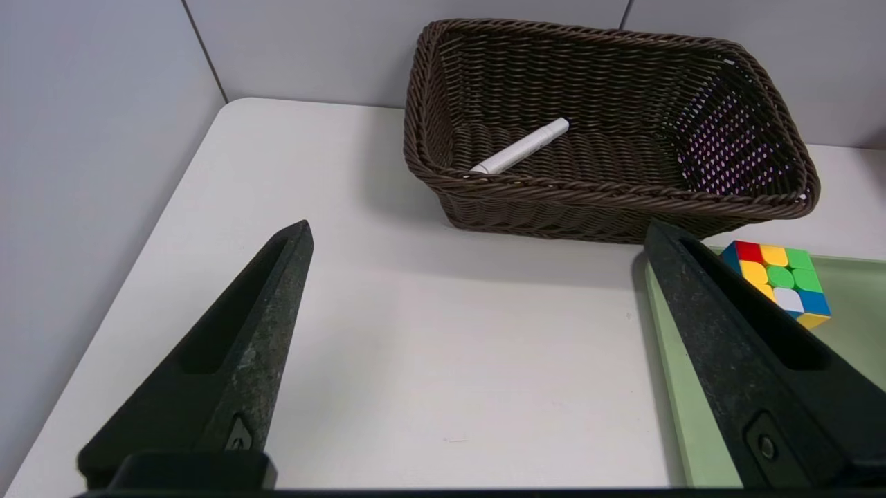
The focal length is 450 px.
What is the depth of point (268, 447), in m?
0.297
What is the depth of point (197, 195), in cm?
42.0
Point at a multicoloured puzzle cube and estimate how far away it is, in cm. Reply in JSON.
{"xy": [776, 268], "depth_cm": 32.0}
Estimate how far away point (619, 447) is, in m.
0.303
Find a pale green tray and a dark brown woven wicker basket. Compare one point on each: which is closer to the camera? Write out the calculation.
Pale green tray: pixel (850, 333), depth: about 35.2 cm
Dark brown woven wicker basket: pixel (678, 151), depth: about 45.0 cm
Comparison: 35.2 < 45.0
Answer: pale green tray
